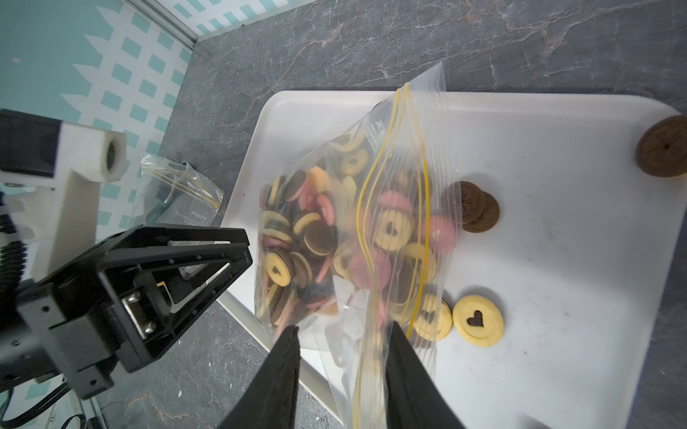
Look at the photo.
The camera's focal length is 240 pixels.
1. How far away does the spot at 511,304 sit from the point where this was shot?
Approx. 16.4 cm
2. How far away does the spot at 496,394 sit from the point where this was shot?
Approx. 15.8 cm
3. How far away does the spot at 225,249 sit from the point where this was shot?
Approx. 17.2 cm
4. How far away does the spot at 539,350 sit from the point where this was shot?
Approx. 15.2 cm
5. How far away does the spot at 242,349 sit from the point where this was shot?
Approx. 28.5 cm
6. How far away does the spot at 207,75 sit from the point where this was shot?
Approx. 49.1 cm
